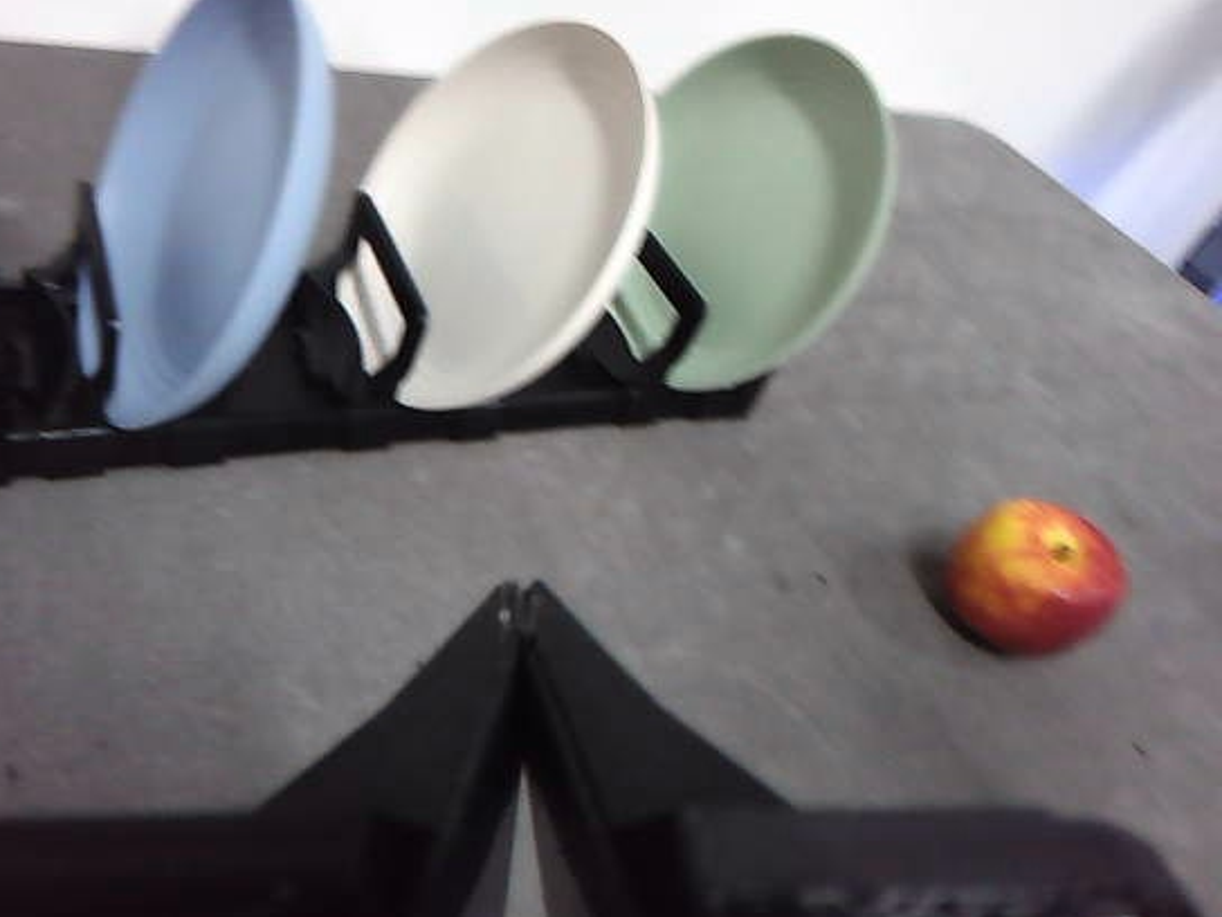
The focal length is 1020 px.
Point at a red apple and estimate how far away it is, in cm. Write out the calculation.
Pixel: (1036, 574)
Edge pixels: (973, 637), (1087, 522)
Size in pixels = √((1087 − 973)² + (637 − 522)²) = 162 px
Physical size ≈ 7.8 cm
Distance = focal length × physical size ÷ size in pixels = 1020 × 7.8 ÷ 162 = 49.1 cm
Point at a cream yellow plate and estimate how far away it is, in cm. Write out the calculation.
Pixel: (515, 207)
Edge pixels: (383, 378), (624, 47)
Size in pixels = √((624 − 383)² + (378 − 47)²) = 409 px
Physical size ≈ 18.9 cm
Distance = focal length × physical size ÷ size in pixels = 1020 × 18.9 ÷ 409 = 47.1 cm
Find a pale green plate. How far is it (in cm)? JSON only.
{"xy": [773, 205], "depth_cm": 56.2}
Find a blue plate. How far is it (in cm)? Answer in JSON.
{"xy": [214, 185], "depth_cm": 45.6}
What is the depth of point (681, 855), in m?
0.055
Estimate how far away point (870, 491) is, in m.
0.583
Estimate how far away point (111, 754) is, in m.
0.351
